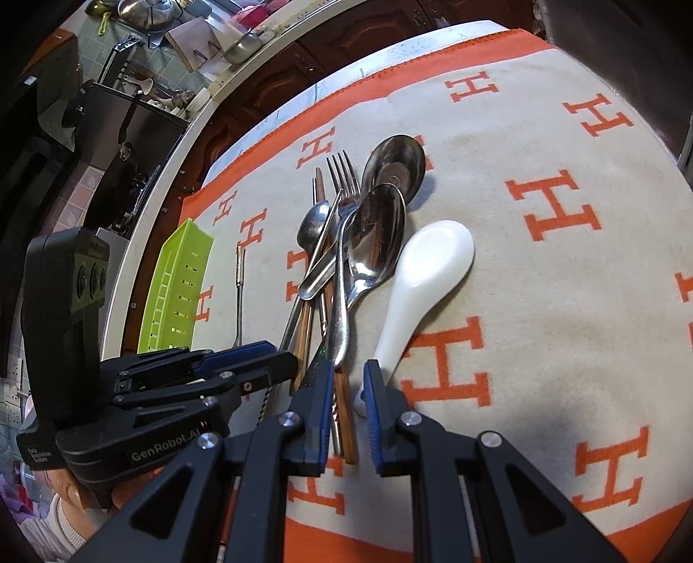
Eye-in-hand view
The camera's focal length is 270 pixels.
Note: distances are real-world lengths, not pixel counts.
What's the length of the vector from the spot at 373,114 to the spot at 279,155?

0.138 m.

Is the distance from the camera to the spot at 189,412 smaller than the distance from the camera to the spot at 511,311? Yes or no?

Yes.

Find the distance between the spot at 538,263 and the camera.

0.108 m.

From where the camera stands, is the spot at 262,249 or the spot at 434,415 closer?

The spot at 434,415.

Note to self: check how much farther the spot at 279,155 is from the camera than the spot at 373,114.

0.078 m.

